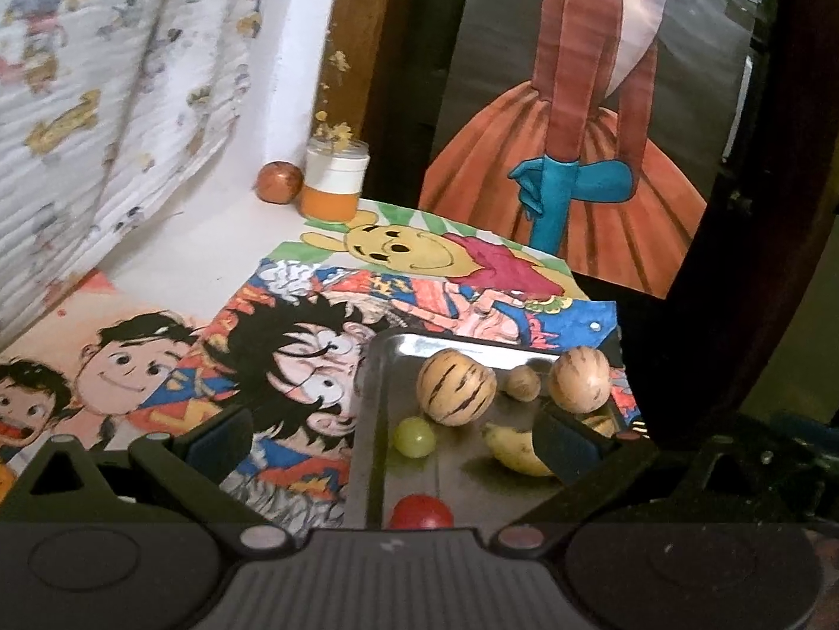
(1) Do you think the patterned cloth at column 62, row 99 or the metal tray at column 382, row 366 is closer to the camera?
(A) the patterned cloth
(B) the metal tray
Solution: A
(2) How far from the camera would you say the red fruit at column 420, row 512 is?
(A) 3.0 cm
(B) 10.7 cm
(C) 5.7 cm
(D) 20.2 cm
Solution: D
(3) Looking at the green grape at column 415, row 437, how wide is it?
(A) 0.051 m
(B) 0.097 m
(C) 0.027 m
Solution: C
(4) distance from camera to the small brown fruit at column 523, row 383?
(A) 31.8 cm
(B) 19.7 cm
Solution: A
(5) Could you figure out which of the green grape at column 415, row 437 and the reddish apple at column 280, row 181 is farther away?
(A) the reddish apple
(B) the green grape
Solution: A
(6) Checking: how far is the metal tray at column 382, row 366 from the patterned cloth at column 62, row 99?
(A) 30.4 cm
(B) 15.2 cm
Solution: A
